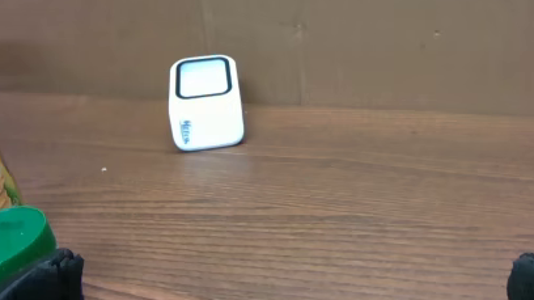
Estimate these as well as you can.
range to the green-lidded jar at 3,241 from gripper tips: 267 mm
